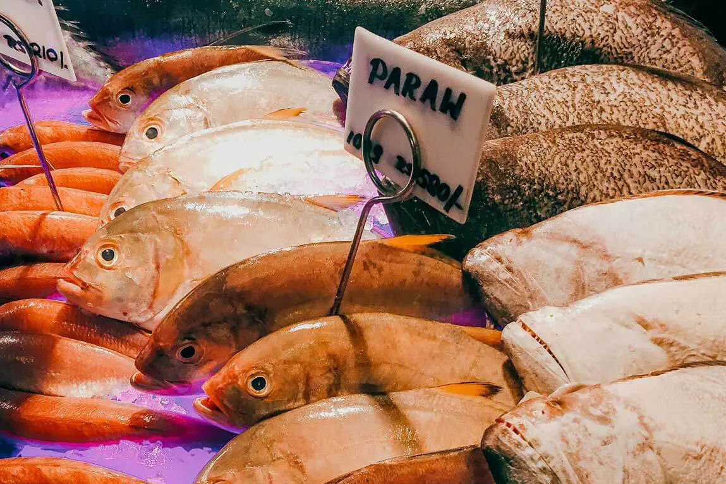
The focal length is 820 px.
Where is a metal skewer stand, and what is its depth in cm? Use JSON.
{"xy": [382, 190], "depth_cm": 54.4}
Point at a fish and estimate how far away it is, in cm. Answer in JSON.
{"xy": [299, 299], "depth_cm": 57.5}
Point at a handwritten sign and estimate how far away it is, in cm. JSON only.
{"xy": [427, 111], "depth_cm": 50.4}
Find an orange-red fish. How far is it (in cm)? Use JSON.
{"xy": [63, 325], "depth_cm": 70.8}
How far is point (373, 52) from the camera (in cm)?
52.1
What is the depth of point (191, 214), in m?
0.636
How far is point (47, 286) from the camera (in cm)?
75.3
